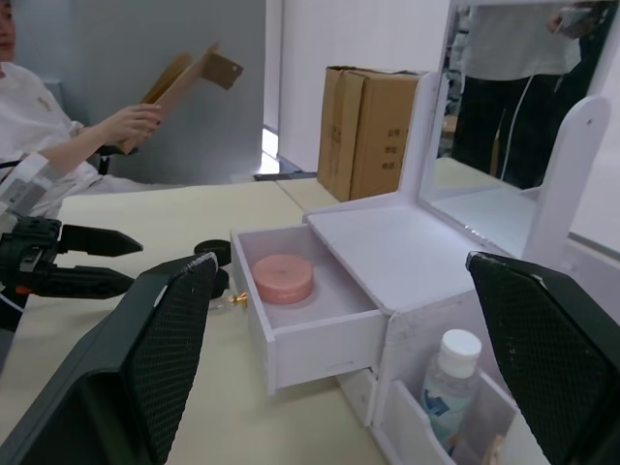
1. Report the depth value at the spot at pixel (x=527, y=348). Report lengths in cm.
roughly 7.7 cm
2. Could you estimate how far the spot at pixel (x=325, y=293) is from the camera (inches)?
roughly 12.8 in
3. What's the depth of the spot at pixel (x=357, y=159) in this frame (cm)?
roughly 64.4 cm
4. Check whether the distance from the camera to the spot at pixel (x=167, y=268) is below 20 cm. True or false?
true
